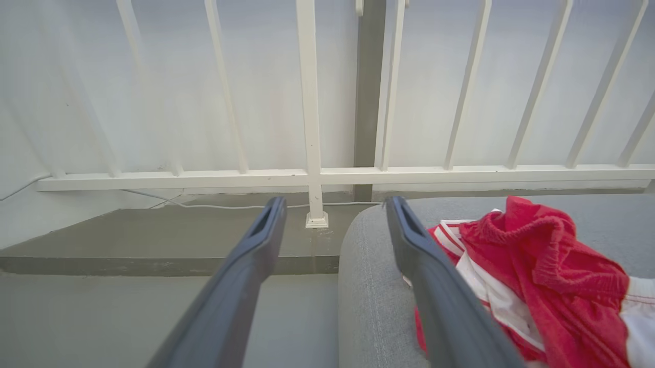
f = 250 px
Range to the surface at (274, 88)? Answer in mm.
842 millimetres
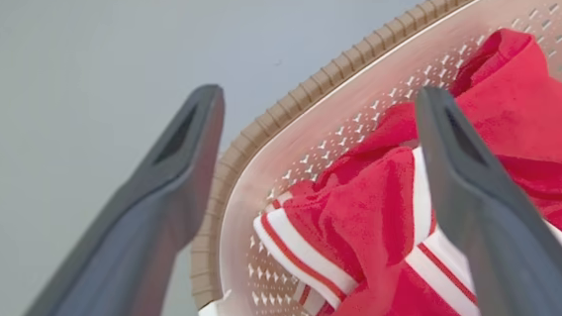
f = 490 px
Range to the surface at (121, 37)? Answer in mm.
405 millimetres
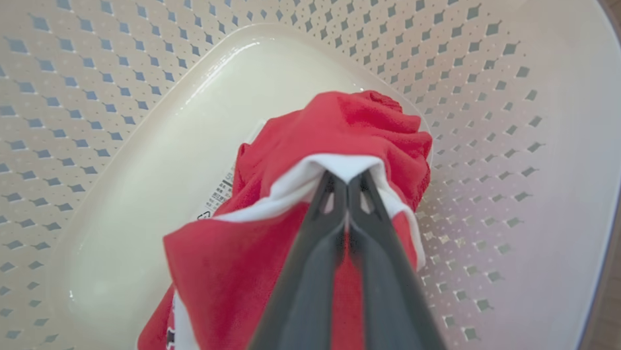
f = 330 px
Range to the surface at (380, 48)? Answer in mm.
206 millimetres
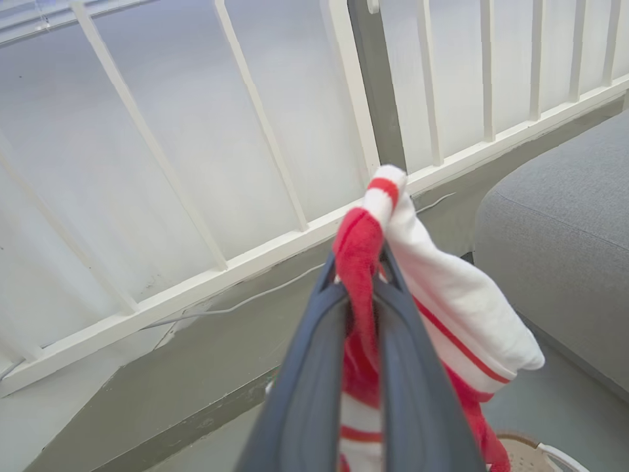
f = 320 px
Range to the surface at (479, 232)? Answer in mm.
596 millimetres
